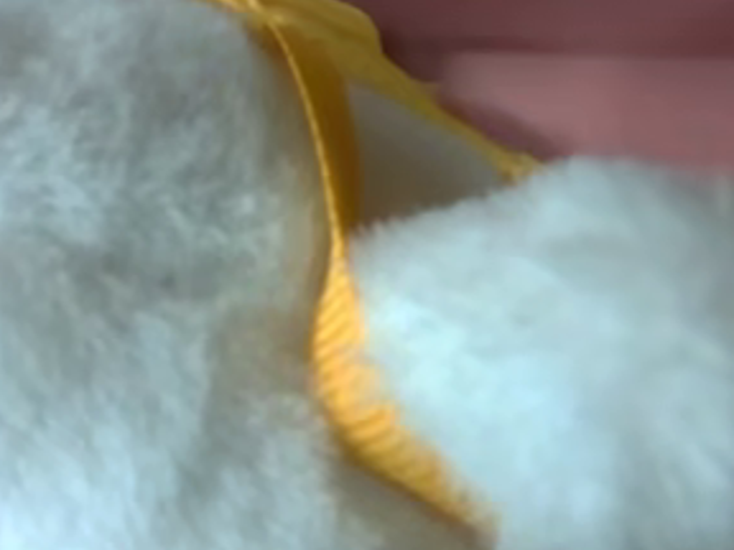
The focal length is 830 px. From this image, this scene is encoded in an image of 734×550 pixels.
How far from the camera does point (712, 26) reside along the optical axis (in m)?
0.25

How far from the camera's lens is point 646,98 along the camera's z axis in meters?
0.29

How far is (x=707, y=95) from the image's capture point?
0.920 feet

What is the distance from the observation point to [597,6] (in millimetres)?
251

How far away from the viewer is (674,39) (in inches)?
10.58

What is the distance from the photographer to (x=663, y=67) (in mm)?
288
